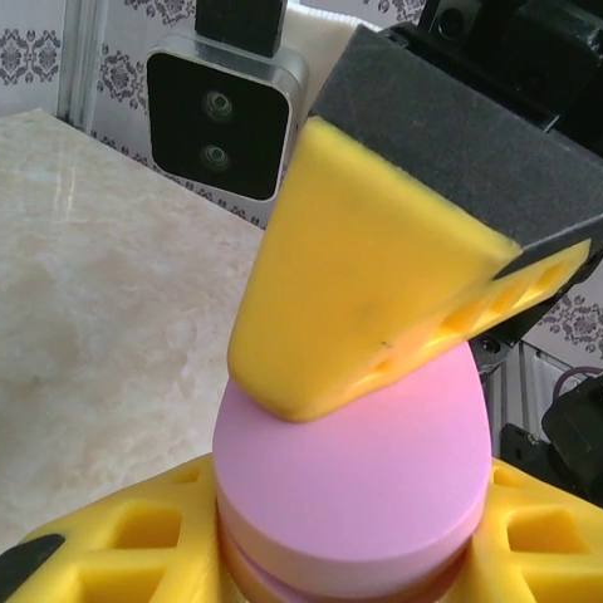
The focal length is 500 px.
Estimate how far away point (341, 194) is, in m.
0.06
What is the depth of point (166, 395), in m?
0.41
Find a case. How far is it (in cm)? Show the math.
Position in the image: (348, 459)
Edges: (217, 494), (490, 468)
Size in the image = sqrt((490 - 217)**2 + (494 - 468)**2) = 274 px
Real size ~ 3.8 cm
Depth = focal length * real size / size in the image = 500 * 3.8 / 274 = 6.9 cm
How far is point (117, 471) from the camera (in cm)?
34.7
